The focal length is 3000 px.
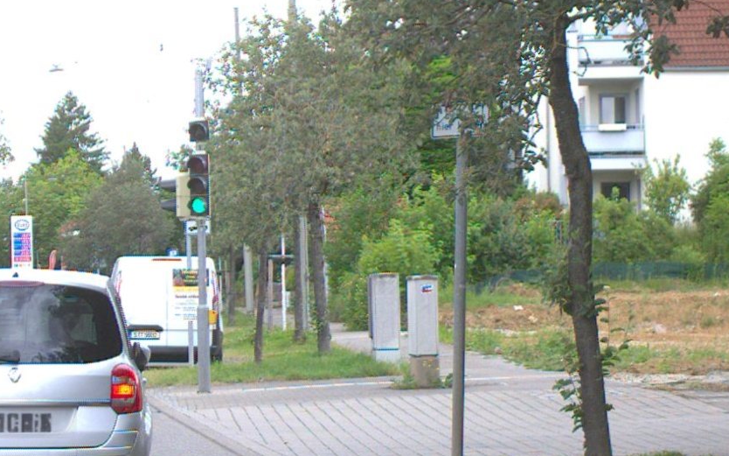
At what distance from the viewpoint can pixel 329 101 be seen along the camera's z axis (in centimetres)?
4532

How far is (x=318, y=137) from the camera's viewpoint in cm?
4901

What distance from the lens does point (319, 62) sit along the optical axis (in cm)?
4981

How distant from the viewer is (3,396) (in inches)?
677

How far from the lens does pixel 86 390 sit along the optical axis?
1730cm
